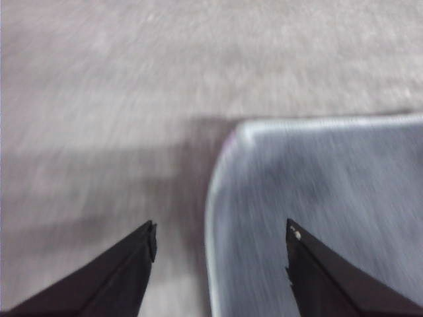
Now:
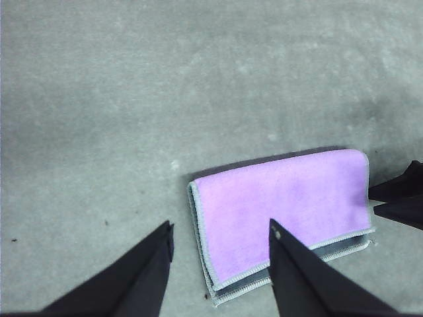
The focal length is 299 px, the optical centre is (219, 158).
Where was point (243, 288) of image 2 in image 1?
out of view
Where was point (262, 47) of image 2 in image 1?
[337, 94]
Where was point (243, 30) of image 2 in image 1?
[309, 67]
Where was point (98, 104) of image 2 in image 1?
[37, 200]
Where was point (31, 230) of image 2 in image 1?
out of view
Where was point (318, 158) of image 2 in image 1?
out of view
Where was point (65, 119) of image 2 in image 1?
out of view
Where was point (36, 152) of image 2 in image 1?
out of view
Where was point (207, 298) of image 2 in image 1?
out of view
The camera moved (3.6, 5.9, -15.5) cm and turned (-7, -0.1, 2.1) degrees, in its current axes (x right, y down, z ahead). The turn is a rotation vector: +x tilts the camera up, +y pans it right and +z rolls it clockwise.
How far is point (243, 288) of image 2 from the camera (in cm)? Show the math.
Same point in image 1: out of view, so can't triangulate
Depth by eye: about 31.5 cm
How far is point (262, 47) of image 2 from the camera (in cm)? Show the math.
Same point in image 1: (337, 94)
Lens distortion: small
With the camera's turn undone = (337, 94) rotated by (7, 0.1, -2.1) degrees = (339, 50)
Shift in x = 339 - 262 = 77 px
Pixels from centre = 339 - 219 = 120 px
Depth = (focal length * move right - pixels from centre * move ahead) / shift = (299 * 3.6 - 120 * (-15.5)) / 77 = (1076.4 - (-1860)) / 77 = 2936.4 / 77 = 38.1 cm
